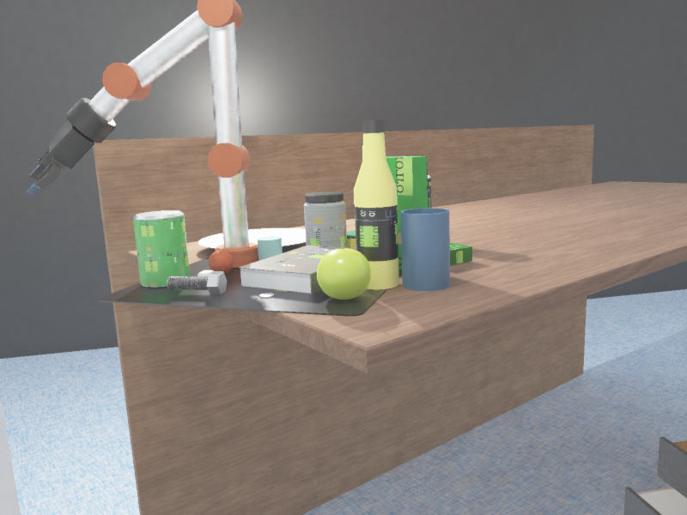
The distance from the camera to the point at (324, 440) is 1727 millimetres.
From where the picture was taken, the mug located at (425, 249) is about 770 millimetres away.
Of the cylinder located at (269, 246) and the point at (674, 438), the one sitting further away is the point at (674, 438).
From the look of it, the jar located at (325, 219) is 1024 millimetres from the camera.
Of the two, the bottle located at (377, 209) and the point at (178, 39), the one nearest the camera is the bottle located at (377, 209).
